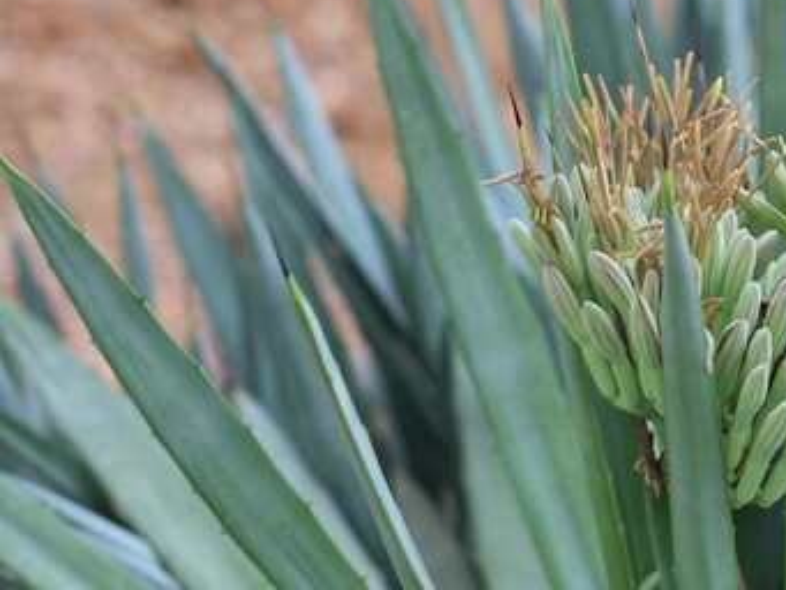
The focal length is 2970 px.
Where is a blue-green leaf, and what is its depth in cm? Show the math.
Location: (132, 233)
Edges: (121, 160), (144, 296)
Span in the image = √((144 - 121)² + (296 - 160)²) = 138 px
Real span ≈ 9.7 cm
Depth = focal length × real span / span in the image = 2970 × 9.7 / 138 = 208.8 cm
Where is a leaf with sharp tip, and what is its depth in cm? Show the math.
Location: (291, 183)
Edges: (197, 40), (395, 314)
Span in the image = √((395 - 197)² + (314 - 40)²) = 338 px
Real span ≈ 21.4 cm
Depth = focal length × real span / span in the image = 2970 × 21.4 / 338 = 188.0 cm
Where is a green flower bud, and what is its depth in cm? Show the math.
Location: (745, 413)
Edges: (729, 473), (761, 365)
Span in the image = √((761 - 729)² + (473 - 365)²) = 113 px
Real span ≈ 4.7 cm
Depth = focal length × real span / span in the image = 2970 × 4.7 / 113 = 123.5 cm
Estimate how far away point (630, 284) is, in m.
1.219
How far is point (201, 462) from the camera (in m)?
1.289
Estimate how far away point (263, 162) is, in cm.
187.7
